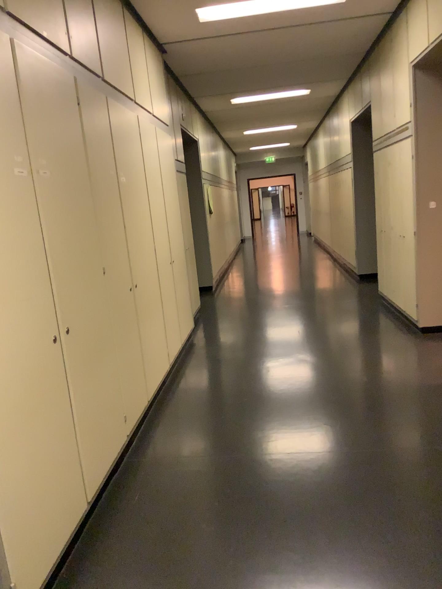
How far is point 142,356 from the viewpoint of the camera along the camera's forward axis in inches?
131

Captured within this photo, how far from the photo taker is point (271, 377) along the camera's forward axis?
3.91 m

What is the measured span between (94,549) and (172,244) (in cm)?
299

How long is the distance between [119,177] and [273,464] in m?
1.98

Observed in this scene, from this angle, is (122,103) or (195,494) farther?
(122,103)

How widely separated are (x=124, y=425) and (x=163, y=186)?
7.75ft

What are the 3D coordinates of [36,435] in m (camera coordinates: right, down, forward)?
(-0.68, 0.55, 1.81)

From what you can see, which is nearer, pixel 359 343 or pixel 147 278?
pixel 147 278

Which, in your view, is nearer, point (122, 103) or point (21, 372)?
point (21, 372)

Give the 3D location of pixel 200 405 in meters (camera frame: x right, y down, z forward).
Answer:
(-0.14, 0.85, 3.53)

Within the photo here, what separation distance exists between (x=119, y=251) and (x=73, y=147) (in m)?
0.74

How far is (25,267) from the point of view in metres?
1.83

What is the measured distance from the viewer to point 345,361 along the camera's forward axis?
4094 mm

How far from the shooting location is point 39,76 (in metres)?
2.10

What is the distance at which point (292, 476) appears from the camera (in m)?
2.51

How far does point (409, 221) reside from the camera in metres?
4.41

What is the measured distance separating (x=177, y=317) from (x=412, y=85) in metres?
2.95

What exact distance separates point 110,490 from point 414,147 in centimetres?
363

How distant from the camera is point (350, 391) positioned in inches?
138

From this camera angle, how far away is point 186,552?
206cm

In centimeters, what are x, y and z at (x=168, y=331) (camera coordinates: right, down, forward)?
(-45, 38, 423)

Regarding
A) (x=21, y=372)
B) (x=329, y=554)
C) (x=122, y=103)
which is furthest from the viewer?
(x=122, y=103)

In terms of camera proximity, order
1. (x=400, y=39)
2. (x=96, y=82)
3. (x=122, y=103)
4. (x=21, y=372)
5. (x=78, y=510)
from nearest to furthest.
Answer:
(x=21, y=372) < (x=78, y=510) < (x=96, y=82) < (x=122, y=103) < (x=400, y=39)
